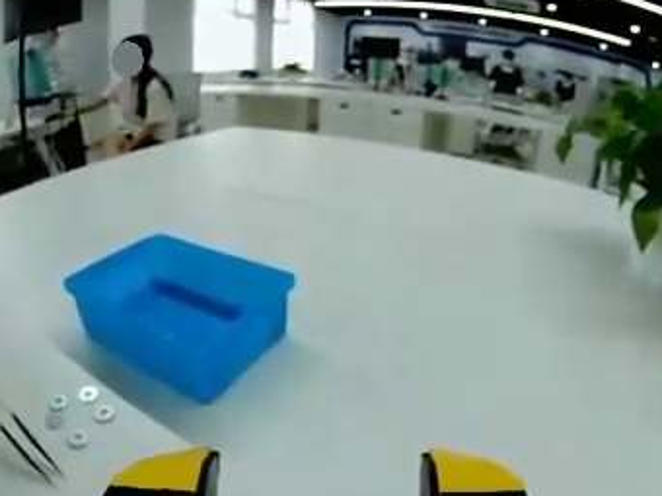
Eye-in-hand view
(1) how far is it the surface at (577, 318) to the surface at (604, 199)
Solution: 665 mm.
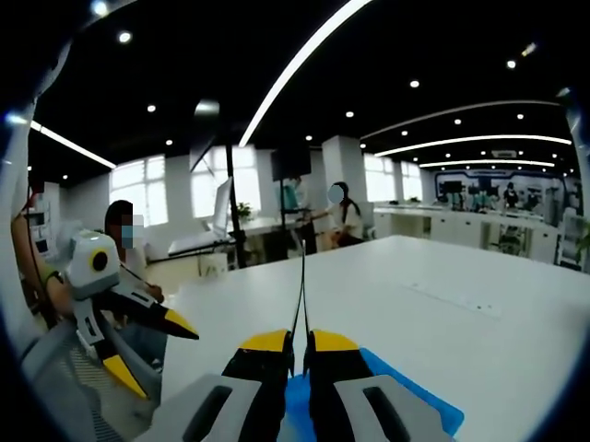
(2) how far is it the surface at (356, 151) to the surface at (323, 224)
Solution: 1850 mm.
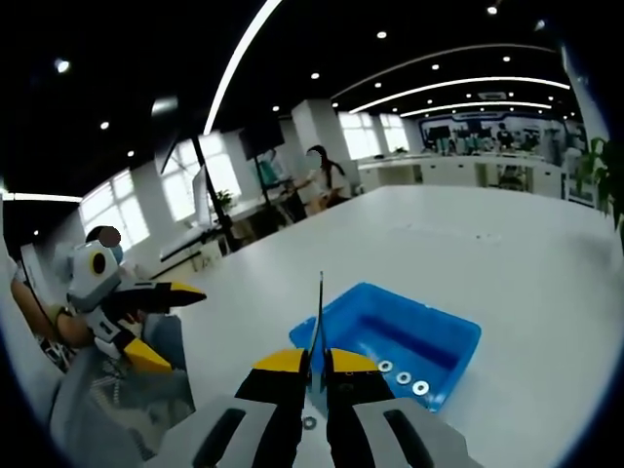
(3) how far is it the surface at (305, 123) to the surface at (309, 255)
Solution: 4032 mm.
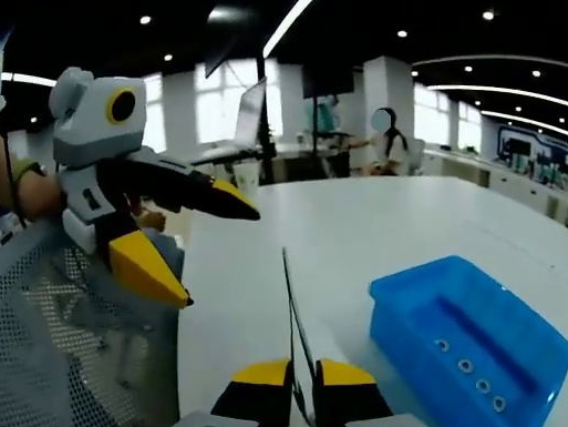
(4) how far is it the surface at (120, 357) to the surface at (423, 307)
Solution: 282 mm.
